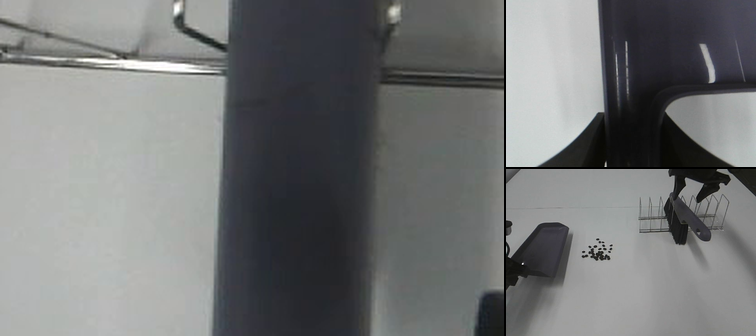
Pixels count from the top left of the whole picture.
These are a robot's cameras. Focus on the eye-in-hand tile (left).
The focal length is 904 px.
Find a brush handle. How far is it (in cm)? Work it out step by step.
Pixel: (301, 173)
Endpoints: (224, 152), (372, 157)
Size in pixels = √((372 - 224)² + (157 - 152)²) = 148 px
True size ≈ 2.8 cm
Depth = focal length × true size / size in pixels = 904 × 2.8 / 148 = 17.1 cm
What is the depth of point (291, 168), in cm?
16.6
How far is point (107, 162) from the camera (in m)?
0.28
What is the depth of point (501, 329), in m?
0.11
